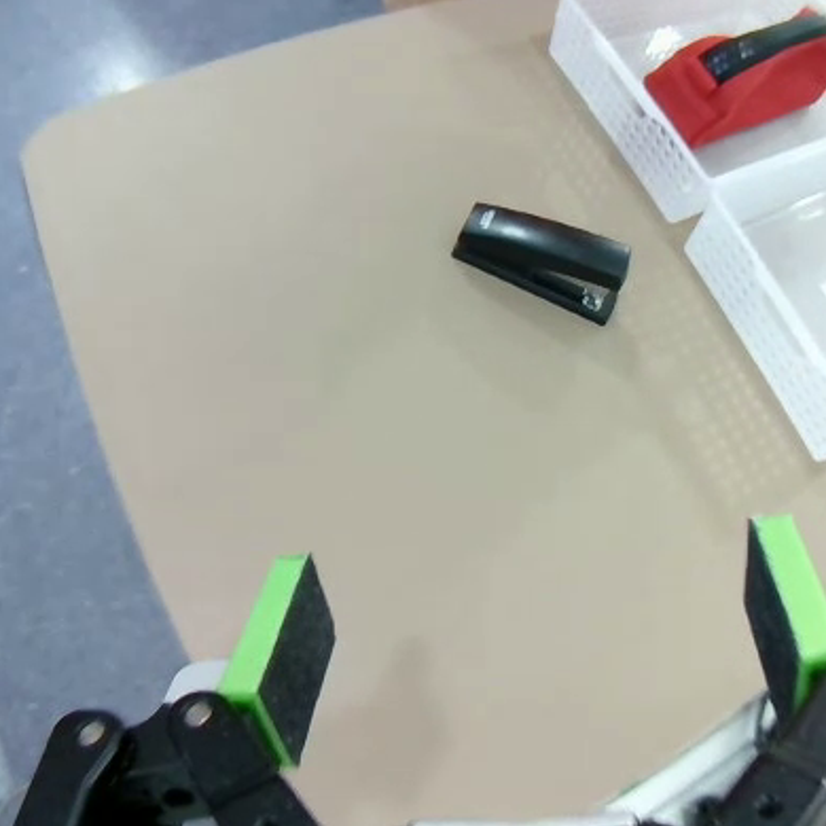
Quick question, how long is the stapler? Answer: 4.4 inches
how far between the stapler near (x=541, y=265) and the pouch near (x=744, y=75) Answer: 9.1 inches
